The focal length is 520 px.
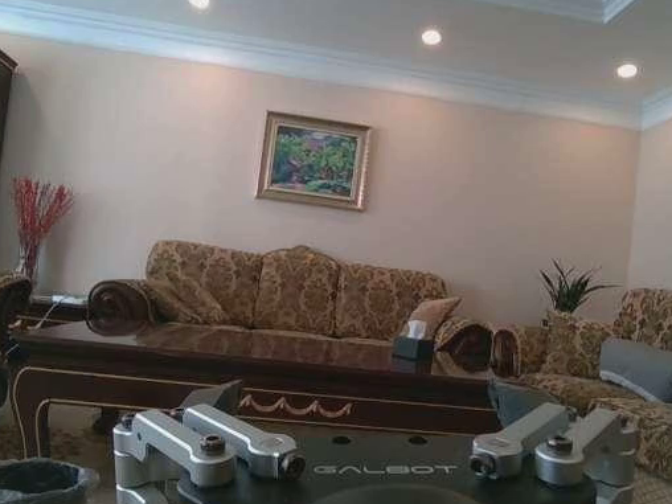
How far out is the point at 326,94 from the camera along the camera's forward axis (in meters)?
3.861

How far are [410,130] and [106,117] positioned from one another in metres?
2.192

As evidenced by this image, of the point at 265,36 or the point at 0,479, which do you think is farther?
the point at 265,36

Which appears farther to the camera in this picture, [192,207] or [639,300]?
[192,207]

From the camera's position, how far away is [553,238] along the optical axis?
155.59 inches

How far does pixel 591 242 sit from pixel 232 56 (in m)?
3.055

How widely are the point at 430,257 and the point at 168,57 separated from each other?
238.5 cm

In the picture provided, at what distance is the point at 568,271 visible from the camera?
12.921 ft

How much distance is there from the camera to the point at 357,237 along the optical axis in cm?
382.0

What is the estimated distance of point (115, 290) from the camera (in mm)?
2761

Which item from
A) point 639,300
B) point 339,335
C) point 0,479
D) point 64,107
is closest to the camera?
point 0,479

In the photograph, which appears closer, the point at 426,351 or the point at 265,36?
the point at 426,351

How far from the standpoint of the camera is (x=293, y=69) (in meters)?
3.842

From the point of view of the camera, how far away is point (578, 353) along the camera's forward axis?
8.175 feet

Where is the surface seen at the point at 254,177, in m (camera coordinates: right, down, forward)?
(-0.587, -0.535, 3.772)

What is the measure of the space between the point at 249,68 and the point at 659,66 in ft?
9.341

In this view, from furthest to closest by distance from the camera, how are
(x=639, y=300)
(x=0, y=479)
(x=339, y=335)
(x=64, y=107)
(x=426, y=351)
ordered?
(x=64, y=107), (x=339, y=335), (x=639, y=300), (x=426, y=351), (x=0, y=479)

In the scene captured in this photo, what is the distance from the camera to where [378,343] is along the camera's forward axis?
323.4 centimetres

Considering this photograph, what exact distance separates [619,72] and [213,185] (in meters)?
2.990

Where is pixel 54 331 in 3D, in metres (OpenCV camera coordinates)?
(-0.921, 0.261, 1.688)

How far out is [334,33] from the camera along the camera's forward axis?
359.6cm

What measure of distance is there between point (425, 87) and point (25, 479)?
355.6 cm

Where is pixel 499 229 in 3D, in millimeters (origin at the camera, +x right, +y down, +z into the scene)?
(1239, -170, 3919)
